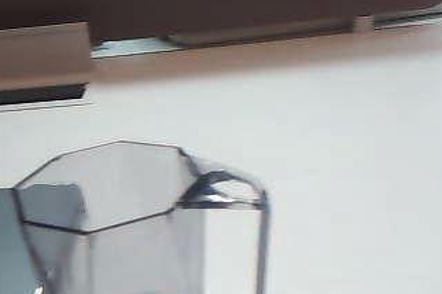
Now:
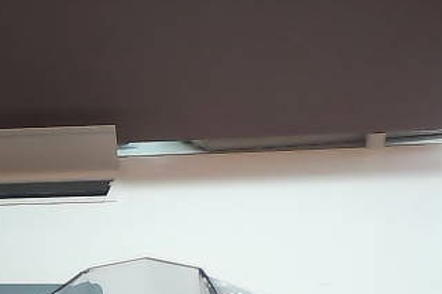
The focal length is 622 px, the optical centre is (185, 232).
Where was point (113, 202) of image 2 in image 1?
[89, 105]
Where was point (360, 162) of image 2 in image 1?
[349, 48]
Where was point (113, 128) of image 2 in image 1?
[84, 26]
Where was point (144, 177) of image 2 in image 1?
[121, 78]
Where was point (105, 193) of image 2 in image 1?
[80, 96]
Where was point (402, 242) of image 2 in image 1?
[393, 124]
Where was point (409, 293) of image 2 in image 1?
[401, 174]
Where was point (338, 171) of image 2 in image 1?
[324, 58]
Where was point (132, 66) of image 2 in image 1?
out of view
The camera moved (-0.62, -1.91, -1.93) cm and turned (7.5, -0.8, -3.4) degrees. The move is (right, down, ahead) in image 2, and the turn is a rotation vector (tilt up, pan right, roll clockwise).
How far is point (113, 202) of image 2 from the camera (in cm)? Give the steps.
In image 1: (89, 105)
Lens distortion: small
Without the rotation = (89, 105) rotated by (-7.5, 0.8, 3.4) degrees = (105, 183)
Disparity in y = 183 - 202 = -19 px
Pixels from centre = 183 - 232 = -49 px
Depth = (focal length · move down - pixels from centre · move ahead) / disparity = (622 · (-1.91) - (-49) · (-1.93)) / (-19) = (-1188.02 - 94.57) / (-19) = -1282.59 / (-19) = 67.5 cm
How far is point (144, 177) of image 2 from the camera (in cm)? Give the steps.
In image 1: (121, 78)
Lens distortion: small
Without the rotation = (121, 78) rotated by (-7.5, 0.8, 3.4) degrees = (138, 159)
Disparity in y = 159 - 177 = -18 px
Pixels from centre = 159 - 232 = -73 px
Depth = (focal length · move down - pixels from centre · move ahead) / disparity = (622 · (-1.91) - (-73) · (-1.93)) / (-18) = (-1188.02 - 140.89) / (-18) = -1328.91 / (-18) = 73.8 cm
